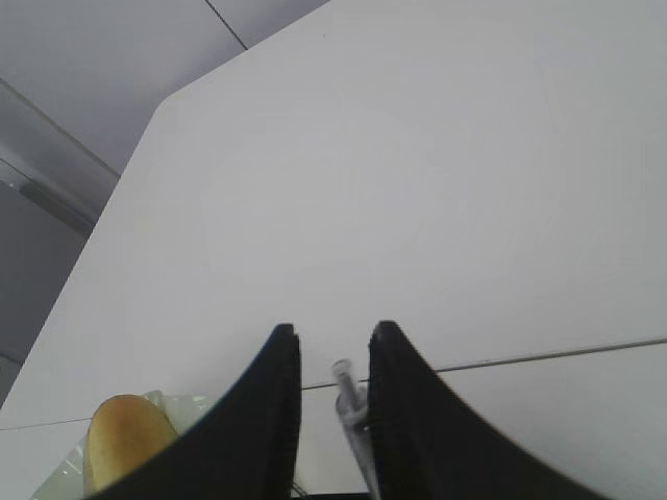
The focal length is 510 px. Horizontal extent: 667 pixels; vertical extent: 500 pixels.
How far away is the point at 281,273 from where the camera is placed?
454mm

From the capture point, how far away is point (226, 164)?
657 millimetres

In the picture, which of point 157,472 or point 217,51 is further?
point 217,51

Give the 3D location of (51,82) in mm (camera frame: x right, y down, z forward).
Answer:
(-557, -288, 1009)

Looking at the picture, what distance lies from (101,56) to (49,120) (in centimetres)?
24.4

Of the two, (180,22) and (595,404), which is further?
(180,22)

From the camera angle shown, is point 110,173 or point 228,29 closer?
point 228,29

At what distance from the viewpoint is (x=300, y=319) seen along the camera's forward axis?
0.404 m

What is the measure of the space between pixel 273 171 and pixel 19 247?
895 mm

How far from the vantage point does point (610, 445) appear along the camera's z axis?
0.237 meters

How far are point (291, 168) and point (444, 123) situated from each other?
181 mm

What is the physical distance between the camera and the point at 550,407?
0.261 m

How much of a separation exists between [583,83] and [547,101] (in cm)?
2.6

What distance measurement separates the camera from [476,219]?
361 mm

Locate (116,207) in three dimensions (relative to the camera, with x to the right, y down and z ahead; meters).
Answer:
(-0.341, -0.035, 0.798)

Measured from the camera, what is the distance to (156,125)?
0.928 m

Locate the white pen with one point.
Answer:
[349,400]

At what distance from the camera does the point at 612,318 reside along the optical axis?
26.9cm
